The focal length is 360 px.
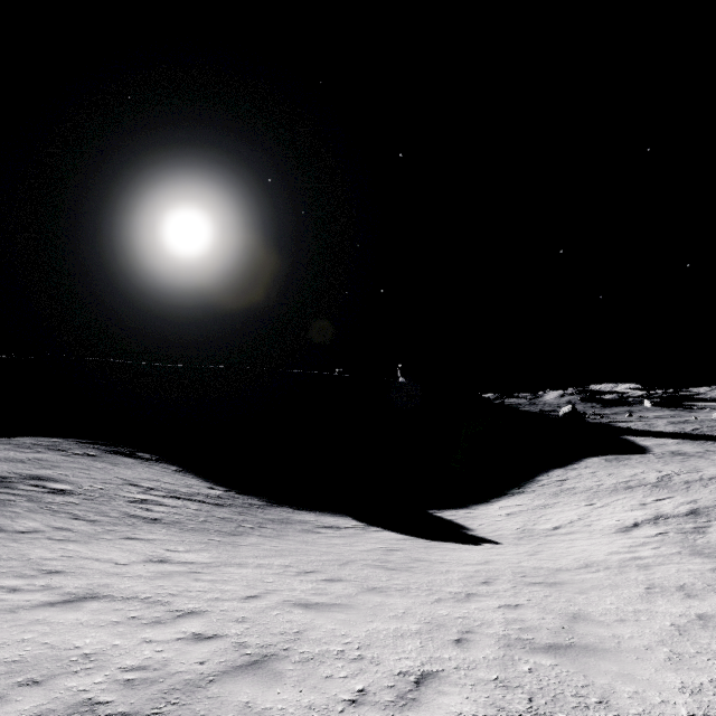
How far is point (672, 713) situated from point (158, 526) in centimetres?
1508

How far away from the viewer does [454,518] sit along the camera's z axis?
69.3 ft

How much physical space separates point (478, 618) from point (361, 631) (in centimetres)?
228

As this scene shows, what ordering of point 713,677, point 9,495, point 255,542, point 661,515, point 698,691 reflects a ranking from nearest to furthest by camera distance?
point 698,691 → point 713,677 → point 255,542 → point 9,495 → point 661,515

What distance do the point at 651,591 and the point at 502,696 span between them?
6.35 meters

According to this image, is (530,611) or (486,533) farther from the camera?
(486,533)

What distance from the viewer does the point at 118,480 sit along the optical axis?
20938mm

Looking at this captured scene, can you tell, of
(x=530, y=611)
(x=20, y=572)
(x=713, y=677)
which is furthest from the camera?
(x=20, y=572)

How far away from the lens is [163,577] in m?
8.16

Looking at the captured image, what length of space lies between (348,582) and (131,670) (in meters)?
5.45

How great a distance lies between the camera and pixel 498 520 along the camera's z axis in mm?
20047

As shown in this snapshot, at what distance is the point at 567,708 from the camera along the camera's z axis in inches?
157

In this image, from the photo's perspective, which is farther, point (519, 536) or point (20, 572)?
point (519, 536)

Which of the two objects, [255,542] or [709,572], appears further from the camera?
[255,542]

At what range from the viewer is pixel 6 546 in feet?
30.0

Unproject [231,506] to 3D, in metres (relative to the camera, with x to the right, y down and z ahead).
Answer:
(-7.07, 8.25, 19.92)

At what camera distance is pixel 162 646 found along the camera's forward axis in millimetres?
5008

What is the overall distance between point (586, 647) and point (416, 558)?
7.18 metres

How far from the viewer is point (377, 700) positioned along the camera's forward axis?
406 centimetres

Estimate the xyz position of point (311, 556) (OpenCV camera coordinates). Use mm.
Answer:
(-1510, 6457, 11641)

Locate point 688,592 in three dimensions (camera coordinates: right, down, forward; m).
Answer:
(7.22, 5.12, 7.82)

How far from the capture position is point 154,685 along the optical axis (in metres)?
4.14

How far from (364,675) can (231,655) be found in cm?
185
